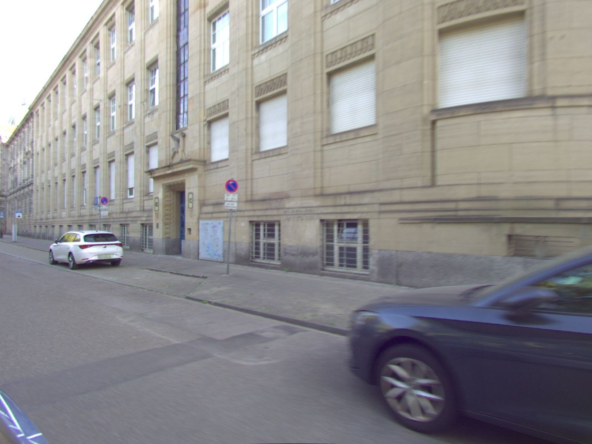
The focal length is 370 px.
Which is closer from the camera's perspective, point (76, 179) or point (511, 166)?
point (511, 166)

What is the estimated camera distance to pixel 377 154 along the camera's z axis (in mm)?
9305

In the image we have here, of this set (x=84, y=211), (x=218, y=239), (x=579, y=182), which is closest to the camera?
(x=579, y=182)

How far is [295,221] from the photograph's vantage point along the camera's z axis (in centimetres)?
1113

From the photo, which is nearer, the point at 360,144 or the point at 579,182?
the point at 579,182

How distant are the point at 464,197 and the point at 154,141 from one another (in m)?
16.4

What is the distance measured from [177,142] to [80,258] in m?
6.38

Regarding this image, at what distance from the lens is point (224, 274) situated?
448 inches

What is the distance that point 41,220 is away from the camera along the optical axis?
4049 cm

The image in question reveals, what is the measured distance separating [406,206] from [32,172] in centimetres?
5326

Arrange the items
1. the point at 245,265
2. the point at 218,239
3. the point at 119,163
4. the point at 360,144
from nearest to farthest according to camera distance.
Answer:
the point at 360,144 < the point at 245,265 < the point at 218,239 < the point at 119,163

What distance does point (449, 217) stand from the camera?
306 inches

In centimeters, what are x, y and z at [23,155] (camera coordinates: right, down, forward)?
(-3858, -917, 5232)

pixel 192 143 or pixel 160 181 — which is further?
pixel 160 181

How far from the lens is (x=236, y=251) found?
1327cm

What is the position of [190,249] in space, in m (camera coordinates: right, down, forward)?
(-4.48, 1.15, 15.72)

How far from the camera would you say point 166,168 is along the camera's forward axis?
1674 cm

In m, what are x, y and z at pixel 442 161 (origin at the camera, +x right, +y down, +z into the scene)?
(3.21, -1.28, 8.05)

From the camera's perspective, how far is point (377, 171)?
933 centimetres

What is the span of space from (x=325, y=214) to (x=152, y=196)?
12027 millimetres

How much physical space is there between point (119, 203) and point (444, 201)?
20388mm

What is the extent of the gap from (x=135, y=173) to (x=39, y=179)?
29.6m

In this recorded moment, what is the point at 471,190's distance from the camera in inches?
303
